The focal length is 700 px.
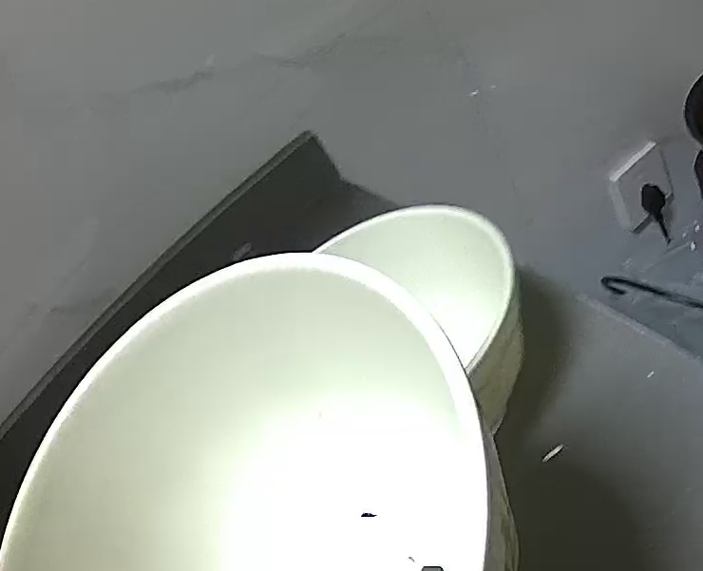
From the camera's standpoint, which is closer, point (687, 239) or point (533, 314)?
point (533, 314)

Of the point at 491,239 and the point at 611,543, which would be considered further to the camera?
the point at 491,239

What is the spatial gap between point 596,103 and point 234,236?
41.3 cm

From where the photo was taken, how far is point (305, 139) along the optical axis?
58.9 cm

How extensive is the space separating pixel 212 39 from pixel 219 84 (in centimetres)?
3.8

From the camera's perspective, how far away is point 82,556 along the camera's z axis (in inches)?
6.99

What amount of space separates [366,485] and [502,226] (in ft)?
1.883

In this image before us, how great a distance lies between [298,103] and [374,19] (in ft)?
0.322

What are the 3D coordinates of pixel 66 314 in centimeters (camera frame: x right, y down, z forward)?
(-23.8, 1.6, 55.6)

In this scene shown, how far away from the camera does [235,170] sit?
1.913 ft

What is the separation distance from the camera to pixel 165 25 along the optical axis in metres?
0.516

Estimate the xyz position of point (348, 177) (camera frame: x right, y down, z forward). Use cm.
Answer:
(-0.5, -9.7, 62.9)

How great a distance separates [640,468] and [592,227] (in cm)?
55.3

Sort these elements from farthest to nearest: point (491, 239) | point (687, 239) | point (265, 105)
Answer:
point (687, 239)
point (265, 105)
point (491, 239)

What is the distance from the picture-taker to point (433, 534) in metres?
0.167

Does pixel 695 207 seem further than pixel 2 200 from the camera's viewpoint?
Yes

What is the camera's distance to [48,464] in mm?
180

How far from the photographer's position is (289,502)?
19.4 centimetres

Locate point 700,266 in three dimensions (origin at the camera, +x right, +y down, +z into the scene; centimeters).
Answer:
(33.7, -2.8, 63.3)

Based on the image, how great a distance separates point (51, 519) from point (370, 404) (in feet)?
0.312

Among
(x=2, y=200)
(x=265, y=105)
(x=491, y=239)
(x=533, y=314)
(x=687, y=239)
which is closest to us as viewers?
(x=491, y=239)

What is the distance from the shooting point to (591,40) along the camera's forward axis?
689 mm

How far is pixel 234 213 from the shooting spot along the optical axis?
1.897ft
